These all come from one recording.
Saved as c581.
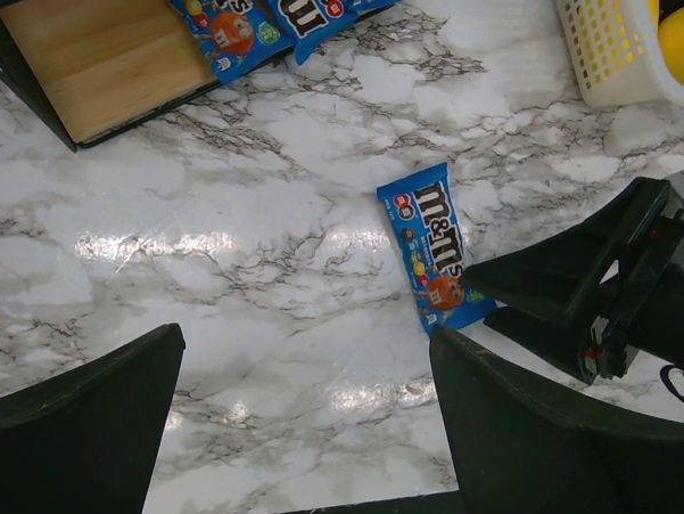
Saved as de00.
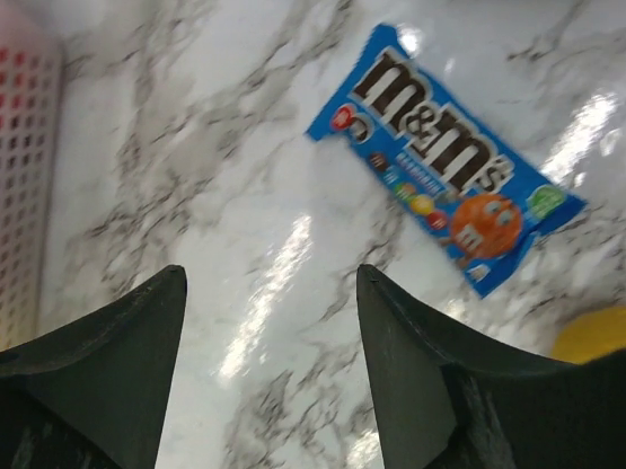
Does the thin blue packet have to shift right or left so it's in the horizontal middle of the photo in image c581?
right
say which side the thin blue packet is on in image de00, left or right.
right
